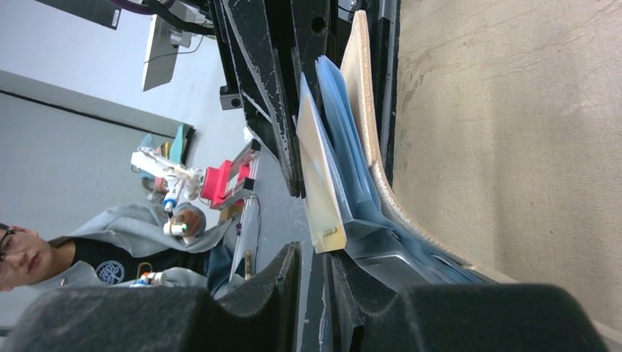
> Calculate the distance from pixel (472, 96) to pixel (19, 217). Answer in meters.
About 3.04 meters apart.
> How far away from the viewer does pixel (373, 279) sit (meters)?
Somewhere near 0.09 meters.
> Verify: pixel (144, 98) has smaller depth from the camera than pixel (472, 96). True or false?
False
